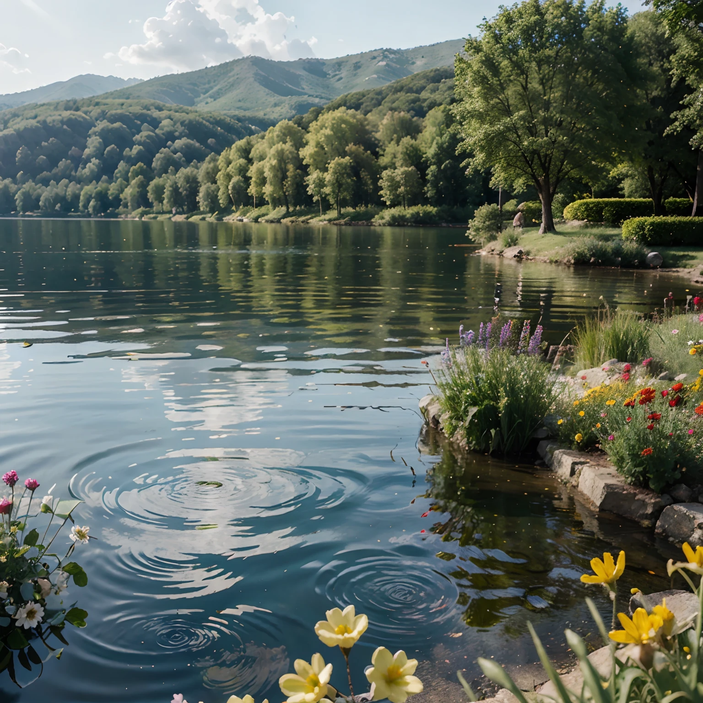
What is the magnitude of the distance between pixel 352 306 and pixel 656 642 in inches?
694

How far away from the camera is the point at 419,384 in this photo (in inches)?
422

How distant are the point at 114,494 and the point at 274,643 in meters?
2.89

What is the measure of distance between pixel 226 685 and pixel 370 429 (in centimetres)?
490

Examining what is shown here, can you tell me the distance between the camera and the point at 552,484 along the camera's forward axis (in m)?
6.84

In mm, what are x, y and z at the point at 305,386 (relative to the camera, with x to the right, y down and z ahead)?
(-752, 574, 10383)

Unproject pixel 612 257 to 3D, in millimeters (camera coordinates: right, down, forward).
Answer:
(12717, -4559, 31250)

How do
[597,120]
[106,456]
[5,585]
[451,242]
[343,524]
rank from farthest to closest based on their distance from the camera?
[451,242] > [597,120] > [106,456] > [343,524] > [5,585]

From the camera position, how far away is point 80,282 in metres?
24.6

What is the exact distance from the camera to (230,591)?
4.72 m

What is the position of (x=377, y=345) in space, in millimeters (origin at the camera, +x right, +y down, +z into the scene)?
(563, -122, 13734)

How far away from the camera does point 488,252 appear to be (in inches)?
1543

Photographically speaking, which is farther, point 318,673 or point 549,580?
point 549,580

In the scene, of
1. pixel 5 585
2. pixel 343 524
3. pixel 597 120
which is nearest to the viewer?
pixel 5 585

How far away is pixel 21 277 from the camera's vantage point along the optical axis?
85.8 ft

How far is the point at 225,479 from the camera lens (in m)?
6.73

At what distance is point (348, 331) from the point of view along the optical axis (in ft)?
50.2

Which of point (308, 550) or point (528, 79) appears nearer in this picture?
point (308, 550)

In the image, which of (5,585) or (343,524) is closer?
(5,585)

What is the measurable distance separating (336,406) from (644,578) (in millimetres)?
5166

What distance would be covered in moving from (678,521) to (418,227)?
71952 mm

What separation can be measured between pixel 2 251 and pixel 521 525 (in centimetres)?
4184

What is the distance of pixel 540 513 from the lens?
613 cm
